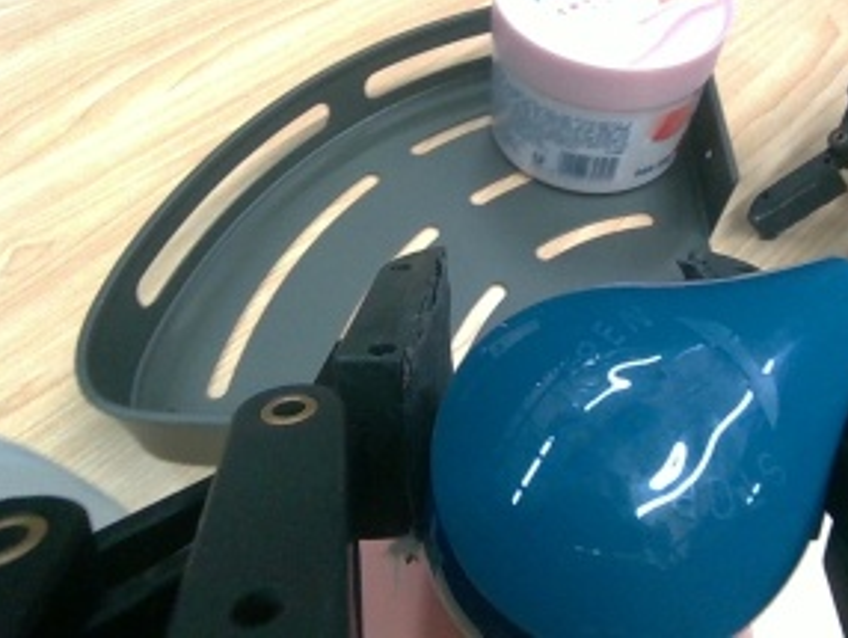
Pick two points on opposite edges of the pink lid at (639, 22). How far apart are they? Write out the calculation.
Real size ≈ 8.9 cm
Endpoints: (493, 11), (724, 29)
Apparent size = √((724 − 493)² + (29 − 11)²) = 232 px
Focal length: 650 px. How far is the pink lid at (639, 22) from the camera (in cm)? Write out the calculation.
Distance from the camera = focal length × real size / apparent size = 650 × 8.9 / 232 = 24.9 cm
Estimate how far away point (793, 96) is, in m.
0.337
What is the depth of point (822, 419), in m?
0.075
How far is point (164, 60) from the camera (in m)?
0.325
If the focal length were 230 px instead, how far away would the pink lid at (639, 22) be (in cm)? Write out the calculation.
Distance from the camera = focal length × real size / apparent size = 230 × 8.9 / 232 = 8.8 cm
